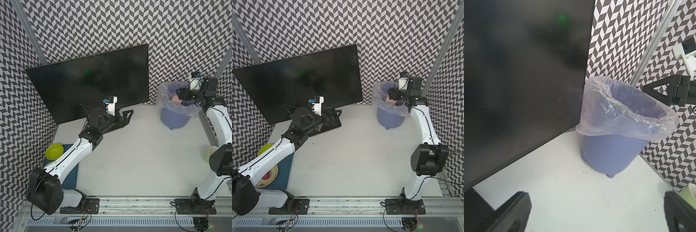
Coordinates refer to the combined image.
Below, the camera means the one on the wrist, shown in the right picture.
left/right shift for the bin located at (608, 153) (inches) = right 3
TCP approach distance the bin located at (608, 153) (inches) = 11
